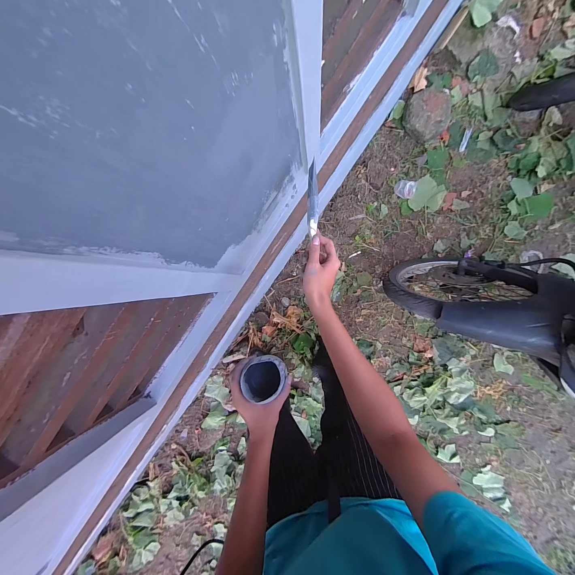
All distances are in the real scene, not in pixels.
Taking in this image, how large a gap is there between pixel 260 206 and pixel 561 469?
184.0 cm

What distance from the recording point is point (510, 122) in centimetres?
115.2

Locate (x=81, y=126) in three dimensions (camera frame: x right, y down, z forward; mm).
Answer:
(-132, -103, 160)

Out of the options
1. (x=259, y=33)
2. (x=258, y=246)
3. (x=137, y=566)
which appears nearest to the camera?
(x=259, y=33)

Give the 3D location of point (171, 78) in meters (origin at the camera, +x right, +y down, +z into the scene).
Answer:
(-0.088, -0.160, 0.190)

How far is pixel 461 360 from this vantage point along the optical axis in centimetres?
119.9

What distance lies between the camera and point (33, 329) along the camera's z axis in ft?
0.815

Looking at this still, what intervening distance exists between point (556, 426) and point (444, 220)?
43.63 inches

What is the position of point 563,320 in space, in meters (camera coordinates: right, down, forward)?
(0.642, 0.076, 0.580)

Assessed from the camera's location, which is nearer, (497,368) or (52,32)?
(52,32)

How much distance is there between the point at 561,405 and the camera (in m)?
1.152

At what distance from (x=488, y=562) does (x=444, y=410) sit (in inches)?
48.42

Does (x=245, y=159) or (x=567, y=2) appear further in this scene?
(x=567, y=2)

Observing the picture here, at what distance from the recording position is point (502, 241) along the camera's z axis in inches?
46.42

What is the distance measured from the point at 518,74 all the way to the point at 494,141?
0.321 meters

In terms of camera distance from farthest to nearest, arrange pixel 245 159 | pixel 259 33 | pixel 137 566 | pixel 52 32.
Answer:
pixel 137 566 > pixel 245 159 > pixel 259 33 > pixel 52 32

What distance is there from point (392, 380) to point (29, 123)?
1.403 metres

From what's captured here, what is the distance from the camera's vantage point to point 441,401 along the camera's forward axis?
1.200 m

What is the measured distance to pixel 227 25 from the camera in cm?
20.3

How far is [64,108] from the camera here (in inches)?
5.79

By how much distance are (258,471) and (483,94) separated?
169.2 centimetres

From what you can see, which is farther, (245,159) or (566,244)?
(566,244)

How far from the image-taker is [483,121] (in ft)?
3.780
